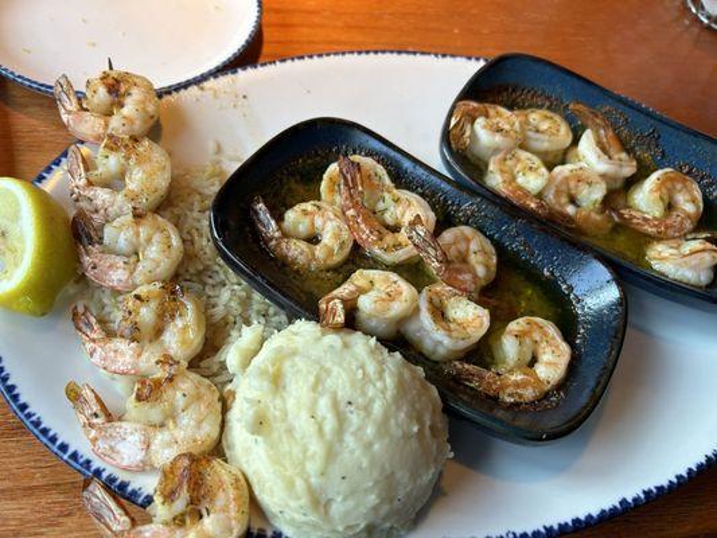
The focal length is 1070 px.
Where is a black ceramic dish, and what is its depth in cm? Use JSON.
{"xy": [449, 203], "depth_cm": 49.5}
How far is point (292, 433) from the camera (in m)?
0.400
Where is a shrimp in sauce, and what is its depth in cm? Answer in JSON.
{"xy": [370, 303], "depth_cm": 43.4}
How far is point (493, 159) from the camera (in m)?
0.517
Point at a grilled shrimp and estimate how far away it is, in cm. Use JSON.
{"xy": [152, 418], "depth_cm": 41.6}
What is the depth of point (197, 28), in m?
0.616
